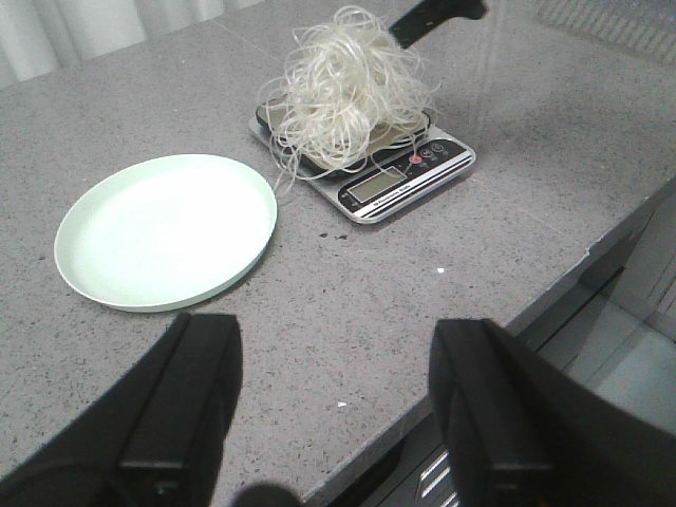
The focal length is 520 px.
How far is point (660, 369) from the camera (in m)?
1.291
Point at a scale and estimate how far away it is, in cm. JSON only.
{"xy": [402, 176], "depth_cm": 47.3}
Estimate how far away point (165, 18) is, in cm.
77.0
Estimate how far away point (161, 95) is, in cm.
63.3
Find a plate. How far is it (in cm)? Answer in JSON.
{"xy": [174, 227], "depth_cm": 45.8}
